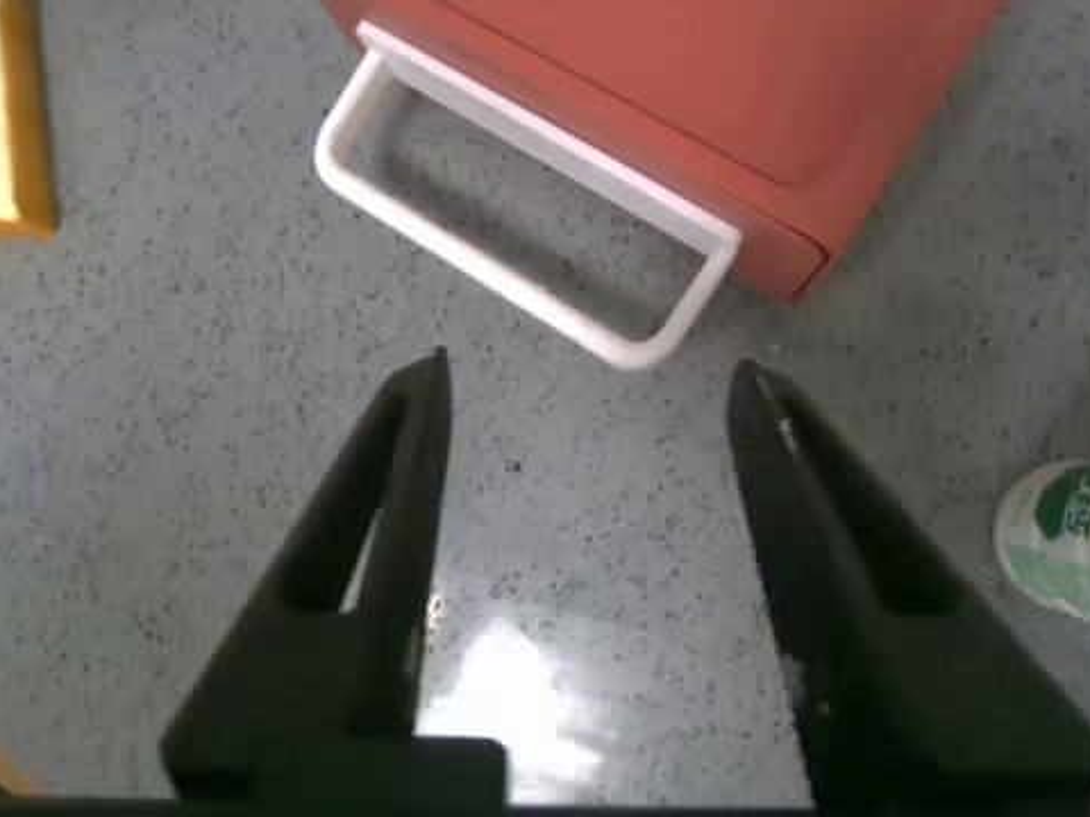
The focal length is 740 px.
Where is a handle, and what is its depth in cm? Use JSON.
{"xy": [393, 64], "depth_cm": 25.9}
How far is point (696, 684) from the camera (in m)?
0.274
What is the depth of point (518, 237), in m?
0.294
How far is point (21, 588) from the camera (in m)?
0.326
